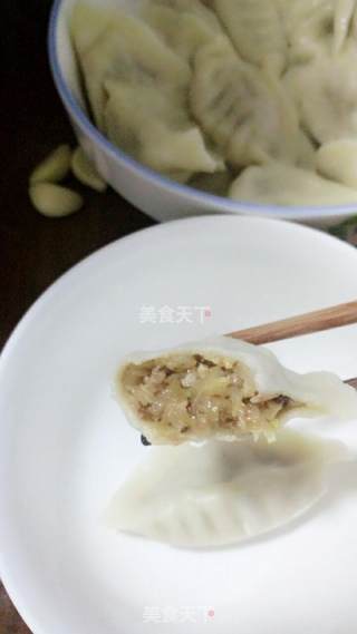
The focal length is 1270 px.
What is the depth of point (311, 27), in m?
0.419
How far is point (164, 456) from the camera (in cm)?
37.0
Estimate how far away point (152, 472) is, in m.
0.368
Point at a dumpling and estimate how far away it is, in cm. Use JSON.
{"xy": [224, 489], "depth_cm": 36.8}
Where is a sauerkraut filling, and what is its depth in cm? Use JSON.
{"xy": [199, 398], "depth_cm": 33.1}
